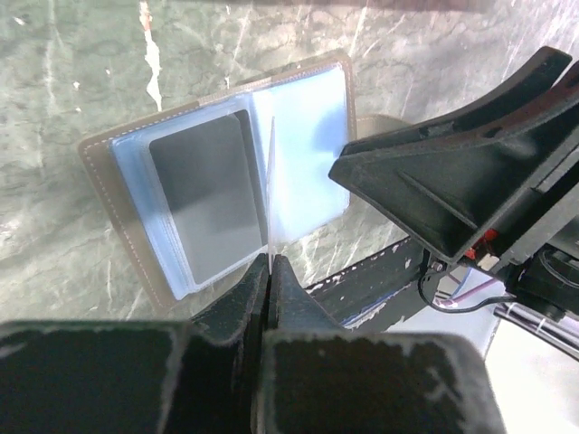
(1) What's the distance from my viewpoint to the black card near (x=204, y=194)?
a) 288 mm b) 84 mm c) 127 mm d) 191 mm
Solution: d
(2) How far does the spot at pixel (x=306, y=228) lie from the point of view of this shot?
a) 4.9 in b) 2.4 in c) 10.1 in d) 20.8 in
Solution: c
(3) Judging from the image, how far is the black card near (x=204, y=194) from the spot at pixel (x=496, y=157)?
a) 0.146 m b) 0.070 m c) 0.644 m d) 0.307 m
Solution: a
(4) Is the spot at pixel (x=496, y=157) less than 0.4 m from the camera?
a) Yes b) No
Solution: a
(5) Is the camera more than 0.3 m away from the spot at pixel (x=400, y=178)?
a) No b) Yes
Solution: a
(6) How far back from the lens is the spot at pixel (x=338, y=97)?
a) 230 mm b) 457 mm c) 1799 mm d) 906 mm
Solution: a
